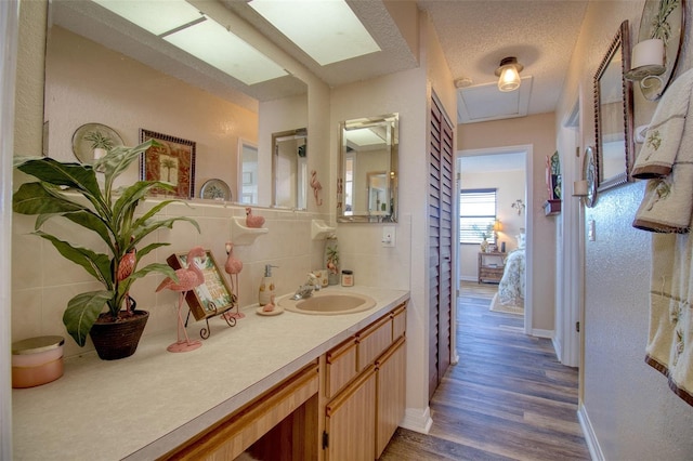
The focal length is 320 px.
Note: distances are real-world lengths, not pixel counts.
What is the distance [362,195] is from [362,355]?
103 cm

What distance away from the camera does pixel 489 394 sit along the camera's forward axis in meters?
2.28

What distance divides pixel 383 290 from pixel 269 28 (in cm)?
151

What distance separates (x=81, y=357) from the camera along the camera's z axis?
0.87 meters

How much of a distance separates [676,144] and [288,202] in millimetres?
1521

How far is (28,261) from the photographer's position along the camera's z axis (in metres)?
0.80

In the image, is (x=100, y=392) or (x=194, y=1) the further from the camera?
(x=194, y=1)

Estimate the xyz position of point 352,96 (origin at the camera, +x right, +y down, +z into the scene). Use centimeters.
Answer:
(4, -87, 207)

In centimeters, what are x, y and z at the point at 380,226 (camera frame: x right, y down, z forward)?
(21, -2, 198)

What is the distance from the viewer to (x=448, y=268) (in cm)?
264

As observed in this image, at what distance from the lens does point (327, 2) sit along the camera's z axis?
4.67ft

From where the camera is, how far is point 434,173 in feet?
6.97

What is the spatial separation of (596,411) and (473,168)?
19.0 feet

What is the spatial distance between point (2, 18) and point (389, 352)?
165cm

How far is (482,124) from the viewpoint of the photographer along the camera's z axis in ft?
12.3

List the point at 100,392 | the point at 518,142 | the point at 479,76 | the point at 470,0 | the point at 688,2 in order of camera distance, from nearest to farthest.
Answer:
the point at 100,392 → the point at 688,2 → the point at 470,0 → the point at 479,76 → the point at 518,142

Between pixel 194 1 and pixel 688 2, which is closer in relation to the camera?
pixel 688 2

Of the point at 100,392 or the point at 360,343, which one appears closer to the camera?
the point at 100,392

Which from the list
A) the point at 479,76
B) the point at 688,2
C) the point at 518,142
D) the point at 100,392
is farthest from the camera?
the point at 518,142

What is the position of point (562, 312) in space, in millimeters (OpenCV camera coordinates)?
(2006, 759, 2955)

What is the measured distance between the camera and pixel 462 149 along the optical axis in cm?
383

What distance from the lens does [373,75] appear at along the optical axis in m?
1.98

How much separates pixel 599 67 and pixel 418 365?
6.05 ft
